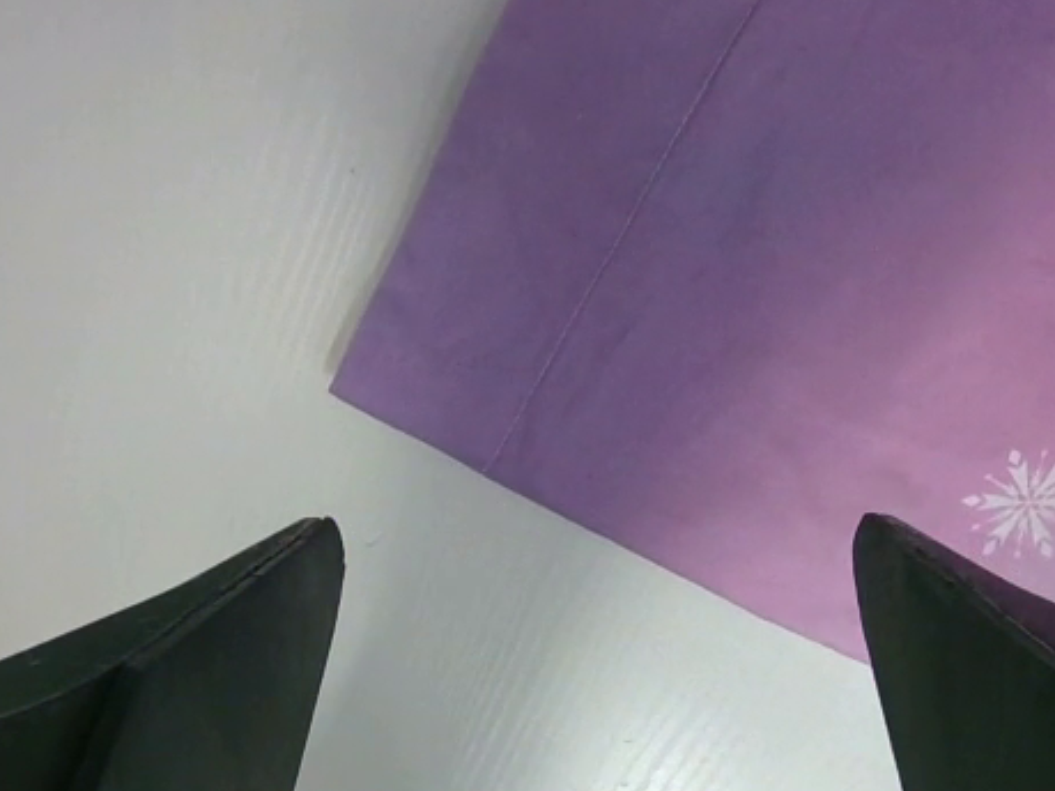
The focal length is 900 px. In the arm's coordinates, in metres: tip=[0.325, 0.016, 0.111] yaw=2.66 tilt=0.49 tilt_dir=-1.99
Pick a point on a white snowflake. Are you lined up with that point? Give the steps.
White snowflake: pixel (1028, 502)
Going straight down, the gripper lands at: (608, 363)
Offset right in the picture ≈ 0.115 m
Offset up in the picture ≈ -0.039 m
Picture right, in the arm's axes = (cos(yaw), sin(yaw)) = (cos(2.66), sin(2.66)) = (-0.886, 0.463)
Picture up, in the arm's axes = (-sin(yaw), cos(yaw)) = (-0.463, -0.886)
Move = offset right × picture right + offset up × picture up = 0.115 × (-0.886, 0.463) + (-0.039) × (-0.463, -0.886) = (-0.084, 0.088) m
Target = tip + move = (0.325, 0.016) + (-0.084, 0.088) = (0.241, 0.104) m
Length of the move = √((-0.084)² + 0.088²) = 0.122 m
Lined up (within 0.02 m)? 0.122 ≥ 0.02, so no
